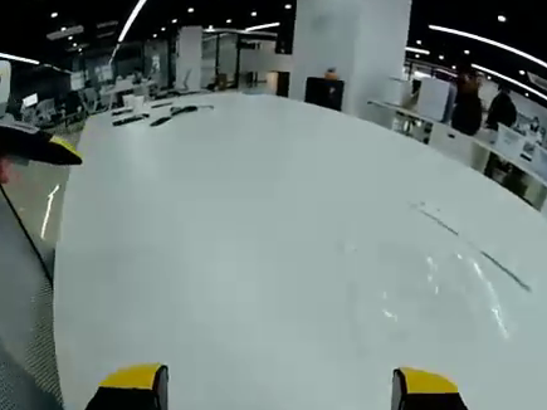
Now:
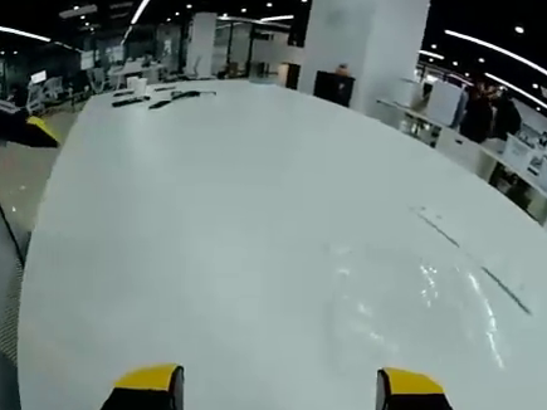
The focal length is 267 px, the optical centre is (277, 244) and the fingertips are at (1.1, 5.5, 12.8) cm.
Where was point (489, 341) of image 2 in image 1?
[495, 317]
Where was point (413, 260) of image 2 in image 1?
[417, 253]
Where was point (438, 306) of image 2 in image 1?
[443, 292]
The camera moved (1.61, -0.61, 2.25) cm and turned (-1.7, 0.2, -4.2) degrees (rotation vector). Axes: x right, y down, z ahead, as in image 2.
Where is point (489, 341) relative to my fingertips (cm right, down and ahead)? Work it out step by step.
In image 1: (495, 317)
Lens distortion: too large to triangulate
Depth by eye ~ 22.3 cm
Right of the camera ~ 24.9 cm
Down from the camera ~ 11.3 cm
Offset = (right, down, depth) - fingertips = (24.9, 11.3, 22.3) - (1.1, 5.5, 12.8) = (23.8, 5.8, 9.5) cm
Between the fingers? no
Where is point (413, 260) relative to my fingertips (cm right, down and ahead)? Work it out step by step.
In image 1: (417, 253)
Lens distortion: too large to triangulate
Depth by eye ~ 31.6 cm
Right of the camera ~ 17.7 cm
Down from the camera ~ 2.1 cm
Offset = (right, down, depth) - fingertips = (17.7, 2.1, 31.6) - (1.1, 5.5, 12.8) = (16.6, -3.4, 18.8) cm
Between the fingers? no
